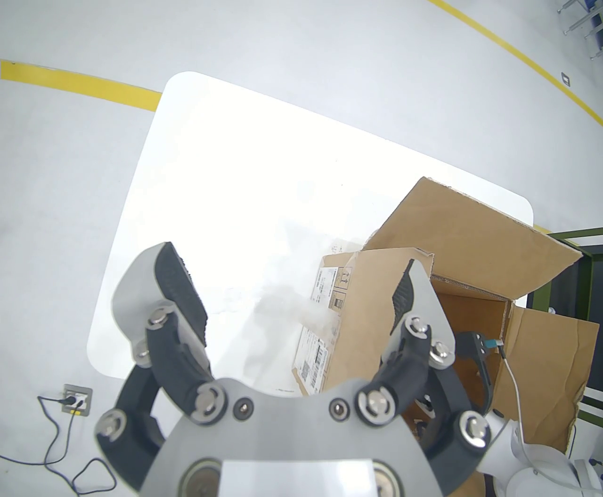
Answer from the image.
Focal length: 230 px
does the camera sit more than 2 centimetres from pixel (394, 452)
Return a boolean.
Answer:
true
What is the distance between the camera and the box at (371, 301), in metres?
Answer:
Approximately 0.251 metres.
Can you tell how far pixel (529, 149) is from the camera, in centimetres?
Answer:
I'd estimate 149.9 centimetres.
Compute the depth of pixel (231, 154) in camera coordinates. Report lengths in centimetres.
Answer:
The camera is 43.8 centimetres from pixel (231, 154).
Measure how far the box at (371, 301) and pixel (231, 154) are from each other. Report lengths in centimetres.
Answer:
Straight line: 37.4 centimetres.
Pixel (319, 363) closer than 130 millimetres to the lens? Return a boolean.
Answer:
false
